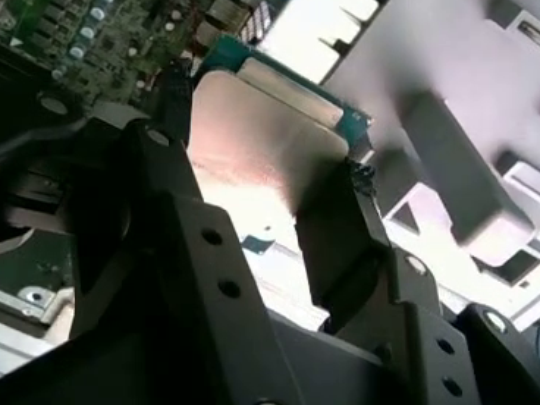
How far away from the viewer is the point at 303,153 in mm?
147

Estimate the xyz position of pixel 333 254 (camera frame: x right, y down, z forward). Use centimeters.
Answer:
(1.5, 1.2, 13.8)

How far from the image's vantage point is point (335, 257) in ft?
0.45

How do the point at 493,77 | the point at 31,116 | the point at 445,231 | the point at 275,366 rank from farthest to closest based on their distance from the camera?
1. the point at 445,231
2. the point at 493,77
3. the point at 31,116
4. the point at 275,366

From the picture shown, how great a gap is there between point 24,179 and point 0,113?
0.01 m

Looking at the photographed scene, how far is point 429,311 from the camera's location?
0.340 feet

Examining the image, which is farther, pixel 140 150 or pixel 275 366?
pixel 140 150

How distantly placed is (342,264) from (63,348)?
0.249ft

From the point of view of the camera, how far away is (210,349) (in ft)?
0.22

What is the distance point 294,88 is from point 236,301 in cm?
7.5

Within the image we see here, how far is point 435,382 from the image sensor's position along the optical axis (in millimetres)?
86

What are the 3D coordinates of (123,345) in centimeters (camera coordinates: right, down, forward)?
(-1.8, 1.8, 7.3)

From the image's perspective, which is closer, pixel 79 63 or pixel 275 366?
pixel 275 366

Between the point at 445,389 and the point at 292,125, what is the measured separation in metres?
0.07

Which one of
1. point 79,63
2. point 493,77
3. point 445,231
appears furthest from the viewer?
point 445,231

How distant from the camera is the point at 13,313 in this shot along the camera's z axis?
0.893 feet

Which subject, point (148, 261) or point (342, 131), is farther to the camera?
point (342, 131)

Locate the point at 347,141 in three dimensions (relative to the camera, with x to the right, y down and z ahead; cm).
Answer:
(1.9, -1.5, 14.7)

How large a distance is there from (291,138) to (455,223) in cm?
19.0

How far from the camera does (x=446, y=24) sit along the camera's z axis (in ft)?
1.23

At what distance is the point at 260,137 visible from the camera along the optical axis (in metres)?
0.14

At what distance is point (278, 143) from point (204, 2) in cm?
22.0

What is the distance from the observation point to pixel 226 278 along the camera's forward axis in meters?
0.08
